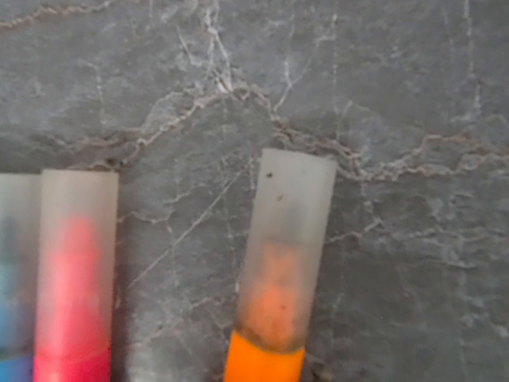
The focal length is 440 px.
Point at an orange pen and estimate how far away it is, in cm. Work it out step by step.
Position in the image: (277, 243)
Endpoints: (226, 365), (299, 377)
Size in the image = sqrt((299 - 226)^2 + (377 - 365)^2) = 74 px
Physical size ≈ 1.4 cm
Depth = focal length * physical size / size in the image = 440 * 1.4 / 74 = 8.3 cm
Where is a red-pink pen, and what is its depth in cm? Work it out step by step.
Position in the image: (80, 194)
Endpoints: (34, 377), (108, 380)
Size in the image = sqrt((108 - 34)^2 + (380 - 377)^2) = 74 px
Physical size ≈ 1.5 cm
Depth = focal length * physical size / size in the image = 440 * 1.5 / 74 = 8.9 cm
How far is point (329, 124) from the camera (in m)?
0.094
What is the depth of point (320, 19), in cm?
9.4
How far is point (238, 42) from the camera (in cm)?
9.5
